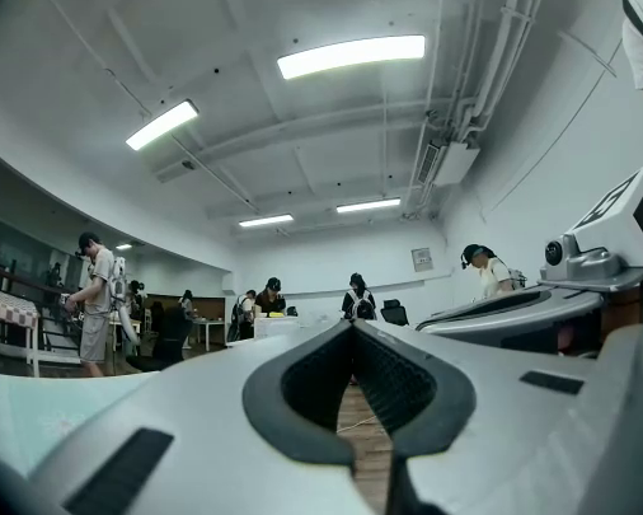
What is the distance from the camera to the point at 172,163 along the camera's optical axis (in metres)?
2.815

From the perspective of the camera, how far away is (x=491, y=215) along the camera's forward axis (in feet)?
7.145

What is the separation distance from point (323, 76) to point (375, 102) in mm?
751

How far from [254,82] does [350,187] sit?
99.52 inches

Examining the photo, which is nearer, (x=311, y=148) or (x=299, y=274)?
(x=311, y=148)

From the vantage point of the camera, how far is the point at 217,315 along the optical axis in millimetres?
5045

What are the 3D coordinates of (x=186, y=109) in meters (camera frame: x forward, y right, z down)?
(1.315, -1.329, -1.309)

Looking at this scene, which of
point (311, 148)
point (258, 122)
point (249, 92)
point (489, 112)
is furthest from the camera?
point (311, 148)

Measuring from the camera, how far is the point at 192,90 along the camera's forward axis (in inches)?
67.04

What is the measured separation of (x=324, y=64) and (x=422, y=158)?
2.459 meters

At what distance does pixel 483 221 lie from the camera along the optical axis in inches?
94.70

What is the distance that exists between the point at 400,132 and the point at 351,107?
2.892 feet

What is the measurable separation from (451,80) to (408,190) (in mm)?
1917

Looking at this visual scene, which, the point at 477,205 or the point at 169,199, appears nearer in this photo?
the point at 477,205

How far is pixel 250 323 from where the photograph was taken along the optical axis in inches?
160.13

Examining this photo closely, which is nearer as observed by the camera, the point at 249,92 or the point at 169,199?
the point at 249,92

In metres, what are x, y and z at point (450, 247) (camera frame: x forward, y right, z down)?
(3.788, 2.913, -0.161)

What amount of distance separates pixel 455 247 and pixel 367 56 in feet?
12.817

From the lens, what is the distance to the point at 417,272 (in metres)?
4.133

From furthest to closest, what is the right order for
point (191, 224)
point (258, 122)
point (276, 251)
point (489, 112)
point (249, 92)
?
point (276, 251) → point (191, 224) → point (258, 122) → point (249, 92) → point (489, 112)

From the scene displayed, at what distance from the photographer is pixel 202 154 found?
2.624 m

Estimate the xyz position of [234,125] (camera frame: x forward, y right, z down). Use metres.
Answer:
(2.304, -1.325, -1.856)

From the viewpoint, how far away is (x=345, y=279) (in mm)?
4485
